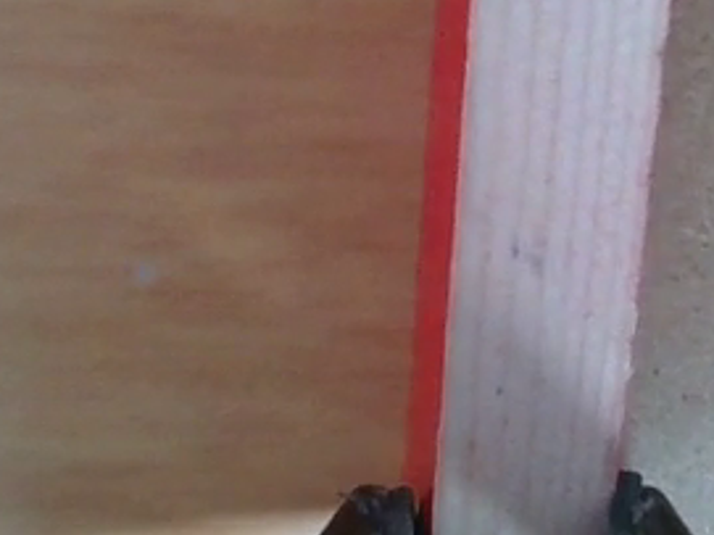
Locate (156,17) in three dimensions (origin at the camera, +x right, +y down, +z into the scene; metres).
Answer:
(-0.017, -0.022, 0.092)

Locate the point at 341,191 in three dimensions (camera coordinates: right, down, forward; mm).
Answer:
(-1, -7, 98)

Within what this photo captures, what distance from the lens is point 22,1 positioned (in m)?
0.091

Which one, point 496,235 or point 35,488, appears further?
point 35,488

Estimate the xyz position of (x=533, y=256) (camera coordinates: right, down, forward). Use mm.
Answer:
(13, -1, 77)

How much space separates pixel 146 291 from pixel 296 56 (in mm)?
26

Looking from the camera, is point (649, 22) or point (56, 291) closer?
point (649, 22)

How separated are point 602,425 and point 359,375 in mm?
30

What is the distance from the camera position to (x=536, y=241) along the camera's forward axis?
3.03 inches

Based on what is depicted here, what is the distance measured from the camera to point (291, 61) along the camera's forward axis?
0.094 m

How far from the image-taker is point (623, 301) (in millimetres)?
79

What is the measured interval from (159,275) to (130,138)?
1.3cm

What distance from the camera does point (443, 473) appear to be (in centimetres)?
8.1

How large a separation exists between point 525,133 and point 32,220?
0.047 m

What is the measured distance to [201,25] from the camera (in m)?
0.092

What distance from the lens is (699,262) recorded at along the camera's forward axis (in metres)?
0.095

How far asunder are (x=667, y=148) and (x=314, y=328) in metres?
0.038

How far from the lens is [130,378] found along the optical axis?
0.103 meters

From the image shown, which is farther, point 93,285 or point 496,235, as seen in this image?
point 93,285

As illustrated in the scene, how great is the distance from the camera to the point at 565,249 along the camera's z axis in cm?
7.7
